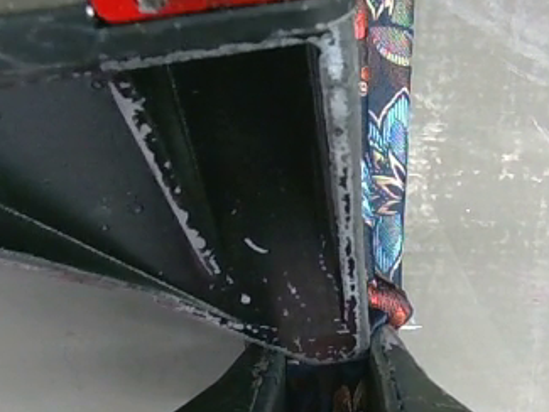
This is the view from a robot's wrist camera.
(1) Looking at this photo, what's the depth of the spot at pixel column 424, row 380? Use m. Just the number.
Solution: 0.11
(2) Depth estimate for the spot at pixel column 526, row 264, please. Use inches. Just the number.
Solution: 6
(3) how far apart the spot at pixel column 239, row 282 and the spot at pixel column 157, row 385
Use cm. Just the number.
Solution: 6
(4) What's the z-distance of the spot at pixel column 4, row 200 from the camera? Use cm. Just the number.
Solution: 10
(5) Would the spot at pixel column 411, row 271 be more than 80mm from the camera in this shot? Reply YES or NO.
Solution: YES
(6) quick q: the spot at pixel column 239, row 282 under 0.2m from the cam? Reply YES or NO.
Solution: YES
